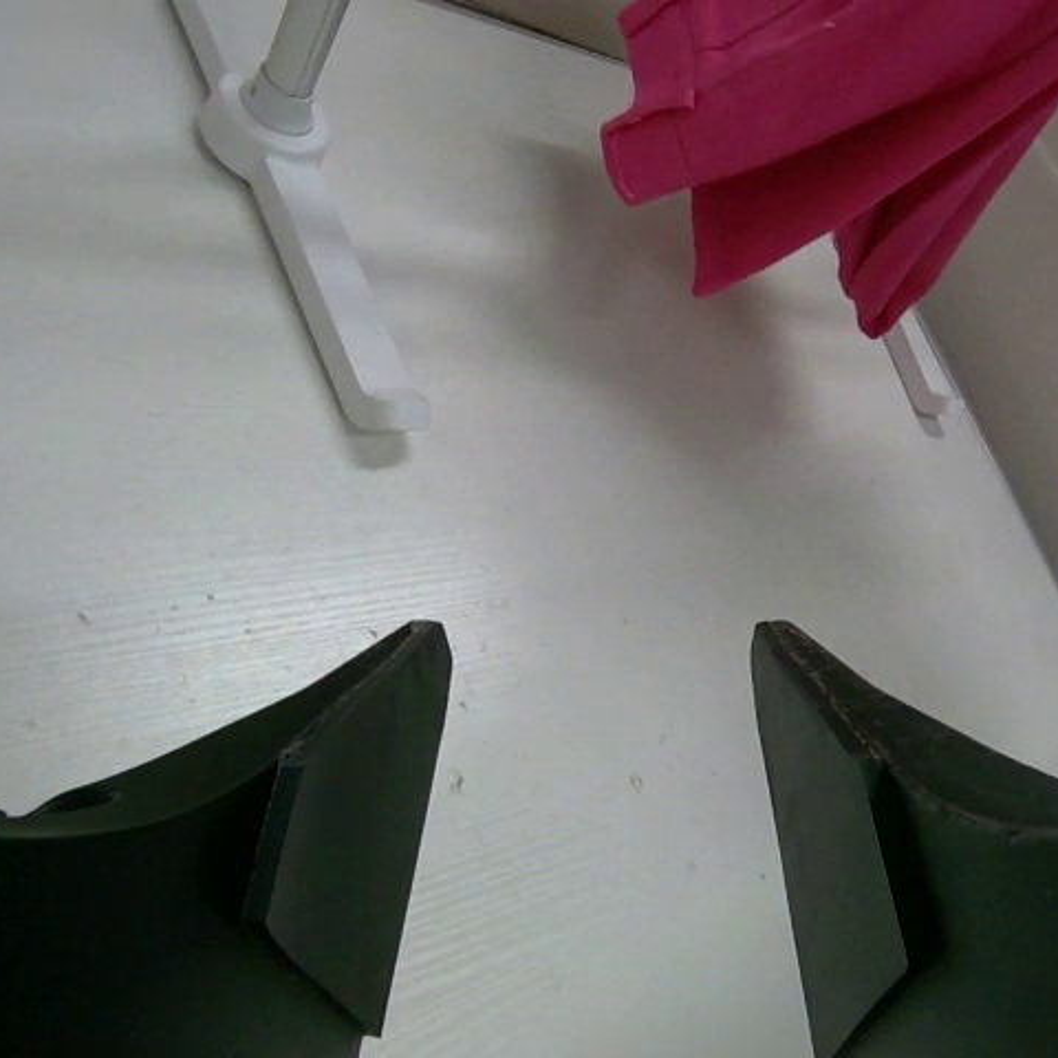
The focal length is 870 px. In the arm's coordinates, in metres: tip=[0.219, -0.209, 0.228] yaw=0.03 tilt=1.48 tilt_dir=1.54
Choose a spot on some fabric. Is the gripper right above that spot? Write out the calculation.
Fabric: at (871, 122)
Where the gripper would land: (289, 873)
Offset right in the picture ≈ 0.161 m
Offset up in the picture ≈ 0.325 m
Picture right, in the arm's axes = (cos(yaw), sin(yaw)) = (cos(0.03), sin(0.03)) = (1.000, 0.030)
Picture up, in the arm's axes = (-sin(yaw), cos(yaw)) = (-0.030, 1.000)
Move = offset right × picture right + offset up × picture up = 0.161 × (1.000, 0.030) + 0.325 × (-0.030, 1.000) = (0.151, 0.330) m
Goal = tip + move = (0.219, -0.209) + (0.151, 0.330) = (0.370, 0.121) m
Distance to move = √(0.151² + 0.330²) = 0.363 m
Lined up (within 0.02 m)? 0.363 ≥ 0.02, so no
